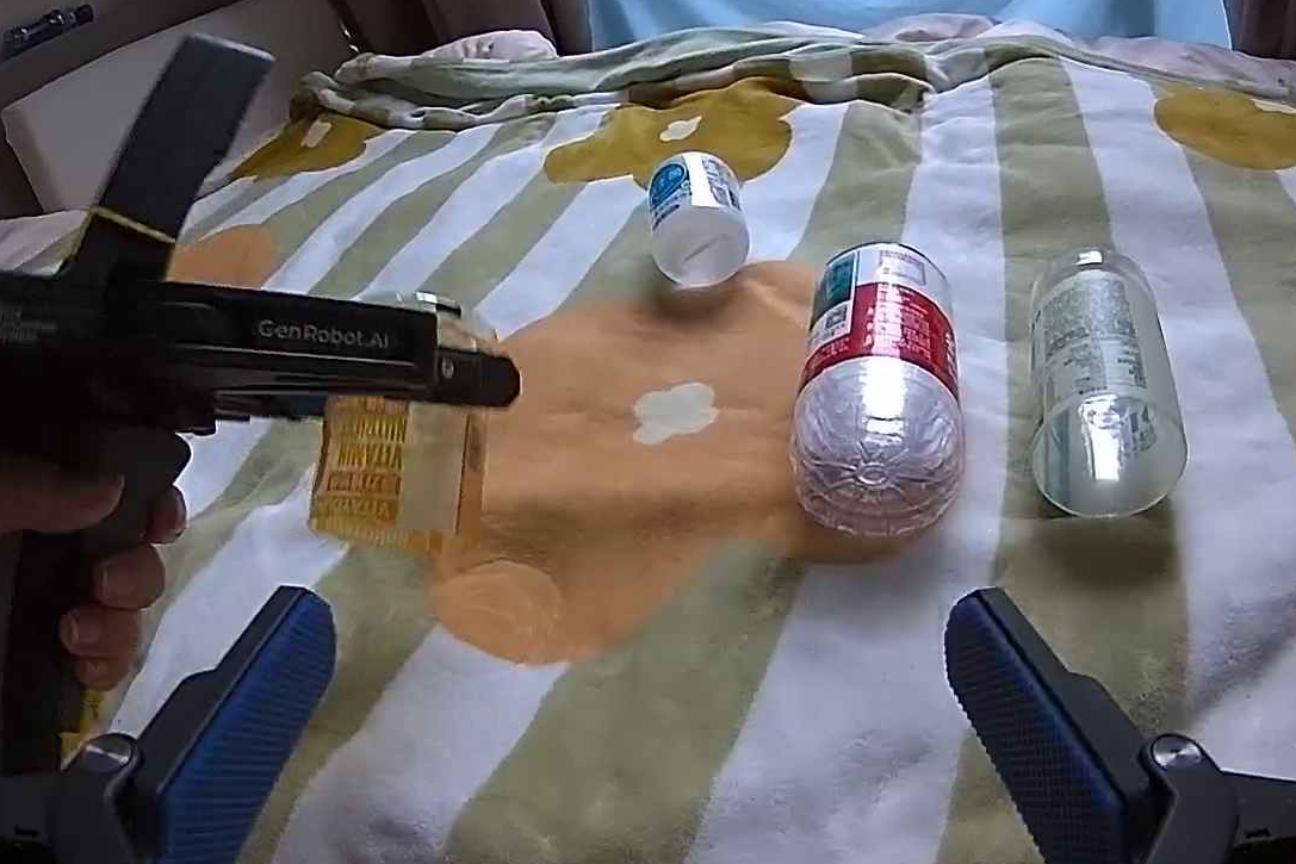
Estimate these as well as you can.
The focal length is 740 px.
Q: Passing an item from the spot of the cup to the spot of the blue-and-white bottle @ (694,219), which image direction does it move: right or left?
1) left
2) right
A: 2) right
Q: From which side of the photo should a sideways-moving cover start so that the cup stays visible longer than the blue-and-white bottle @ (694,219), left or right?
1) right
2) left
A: 1) right
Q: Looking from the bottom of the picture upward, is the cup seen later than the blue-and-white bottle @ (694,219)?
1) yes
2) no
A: 2) no
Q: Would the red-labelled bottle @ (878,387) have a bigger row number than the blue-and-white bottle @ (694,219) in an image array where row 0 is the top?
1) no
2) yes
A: 2) yes
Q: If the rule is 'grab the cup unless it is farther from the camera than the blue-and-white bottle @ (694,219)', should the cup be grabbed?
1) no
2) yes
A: 2) yes
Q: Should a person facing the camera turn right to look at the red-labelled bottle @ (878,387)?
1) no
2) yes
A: 1) no
